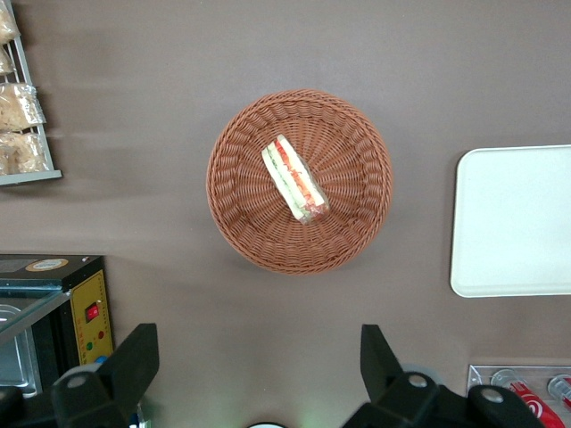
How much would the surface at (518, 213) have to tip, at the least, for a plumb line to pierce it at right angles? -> about 0°
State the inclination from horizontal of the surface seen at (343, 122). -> about 61°
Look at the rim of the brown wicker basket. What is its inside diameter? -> about 10.6 inches
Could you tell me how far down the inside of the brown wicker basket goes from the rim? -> about 1.8 inches
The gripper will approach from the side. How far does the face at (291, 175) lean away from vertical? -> about 58°
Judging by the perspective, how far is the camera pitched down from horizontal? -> about 78°
